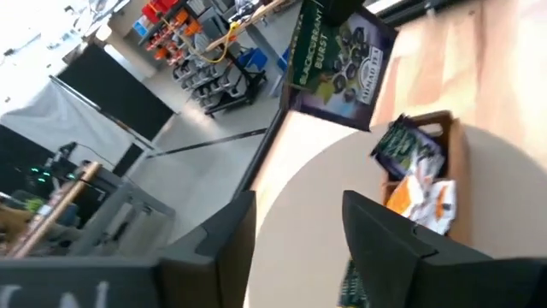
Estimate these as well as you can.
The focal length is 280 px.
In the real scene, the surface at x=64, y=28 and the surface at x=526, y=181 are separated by 5.331 meters, point to point.
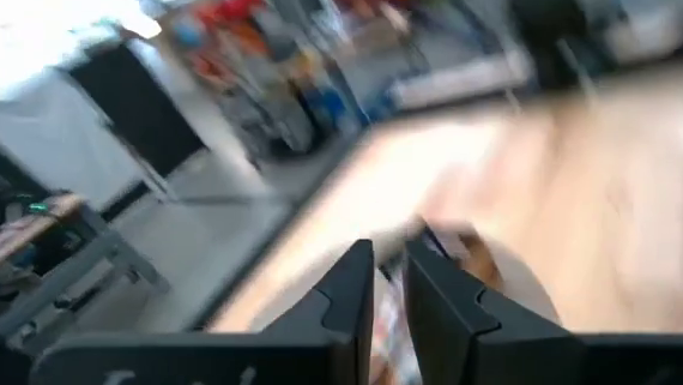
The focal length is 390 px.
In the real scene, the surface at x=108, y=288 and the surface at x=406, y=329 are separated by 2.945 meters, point to point.
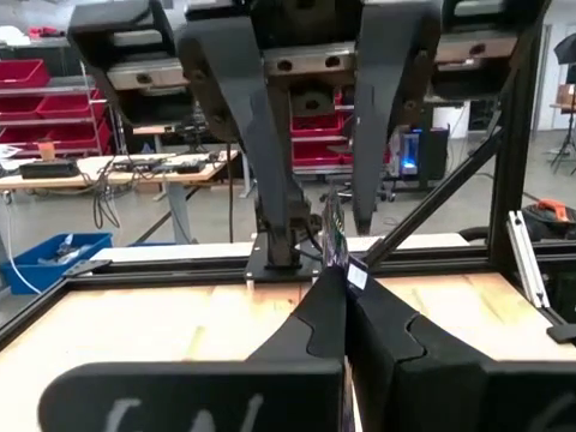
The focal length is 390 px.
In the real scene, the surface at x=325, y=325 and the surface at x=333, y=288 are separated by 0.019 meters, point to point.
